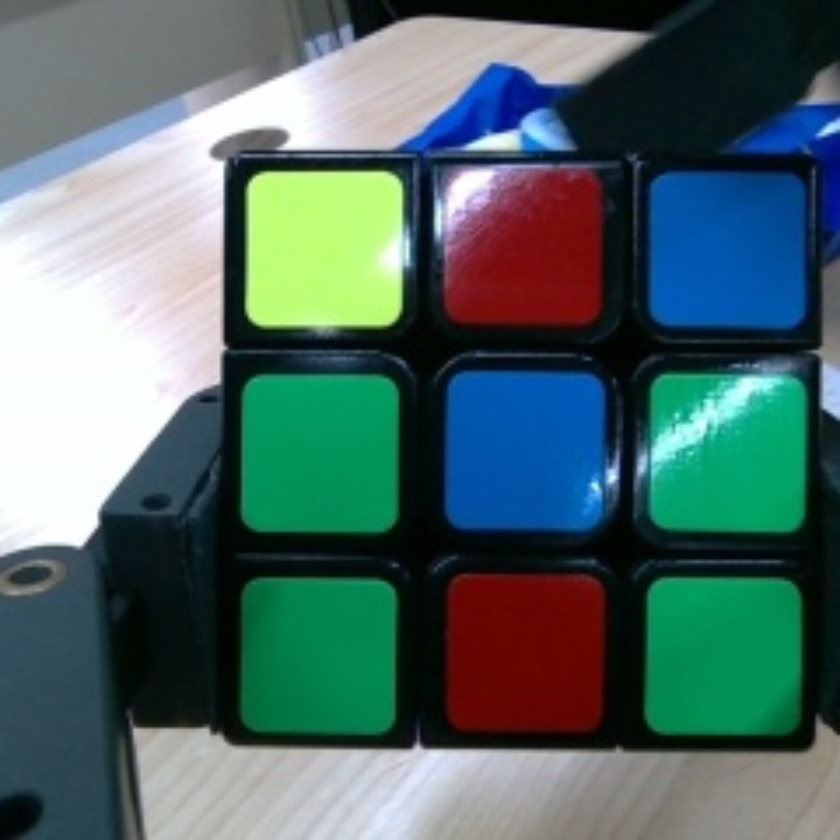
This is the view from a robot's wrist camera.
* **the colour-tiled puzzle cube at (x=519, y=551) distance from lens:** 8.0 cm.
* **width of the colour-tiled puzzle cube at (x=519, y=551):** 6.2 cm.
